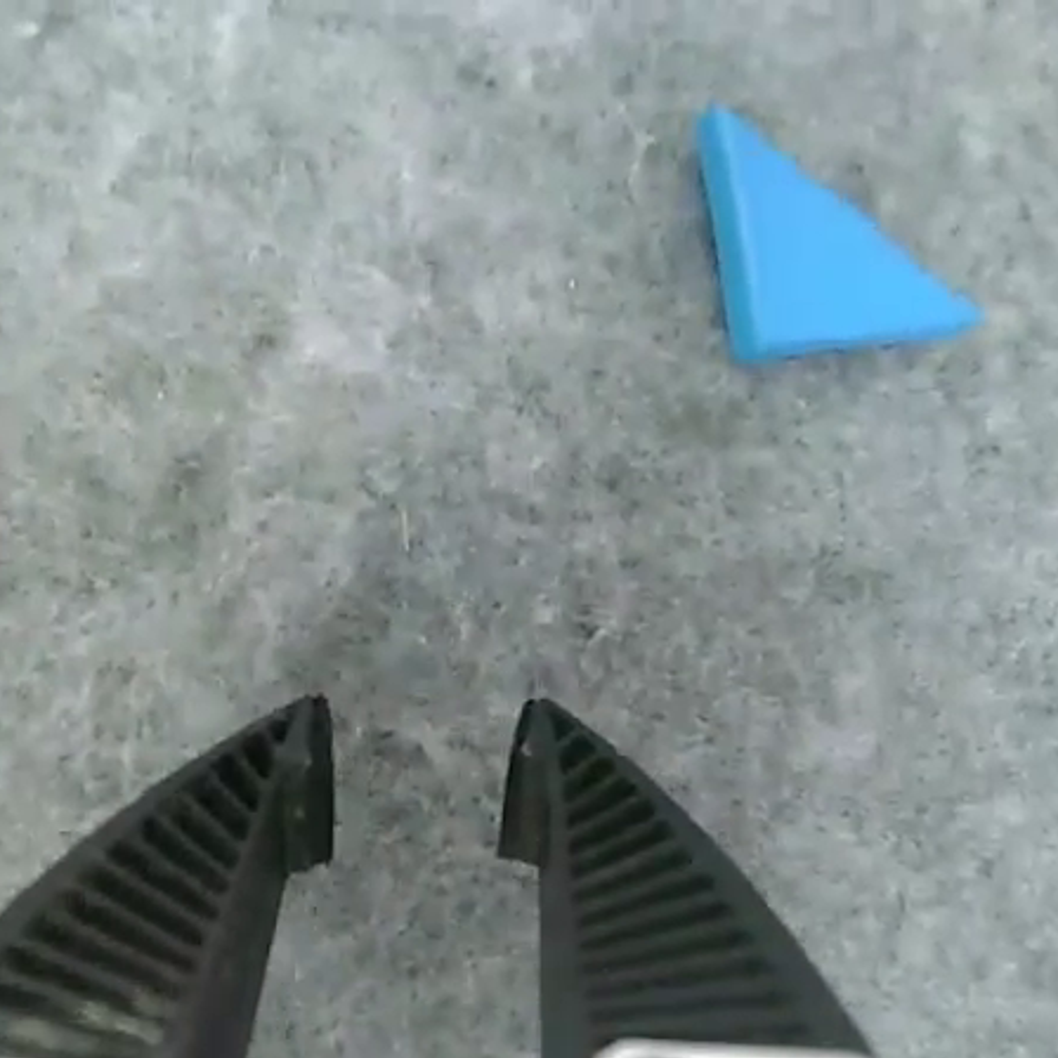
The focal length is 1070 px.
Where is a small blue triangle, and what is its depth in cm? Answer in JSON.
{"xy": [804, 251], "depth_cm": 14.7}
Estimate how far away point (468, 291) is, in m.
0.15
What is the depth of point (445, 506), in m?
0.14
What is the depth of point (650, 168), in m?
0.15
